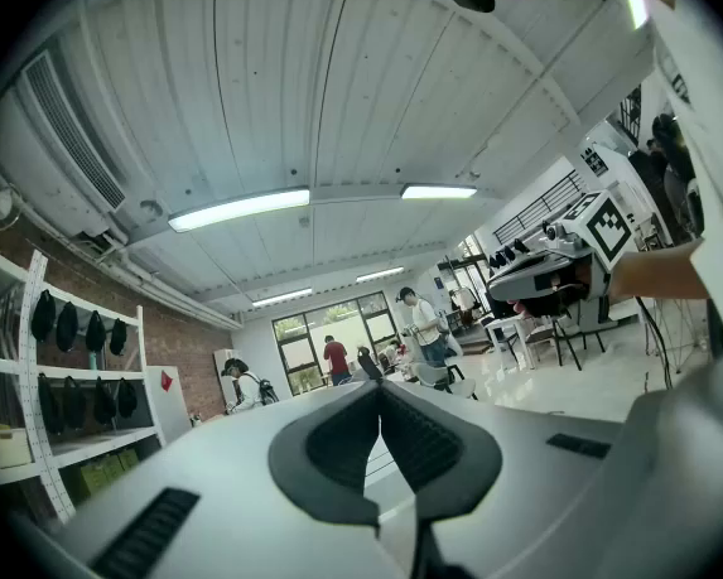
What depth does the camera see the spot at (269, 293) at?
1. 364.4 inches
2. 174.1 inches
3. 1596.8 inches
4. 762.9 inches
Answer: 2.
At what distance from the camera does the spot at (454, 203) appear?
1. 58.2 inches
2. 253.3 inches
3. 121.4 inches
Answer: 3.
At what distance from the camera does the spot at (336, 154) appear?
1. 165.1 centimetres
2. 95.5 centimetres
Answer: 1.
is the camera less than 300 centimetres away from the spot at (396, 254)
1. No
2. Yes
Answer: 1.
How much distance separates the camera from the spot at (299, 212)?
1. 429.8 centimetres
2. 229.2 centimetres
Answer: 2.
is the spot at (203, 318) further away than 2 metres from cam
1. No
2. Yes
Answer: 2.
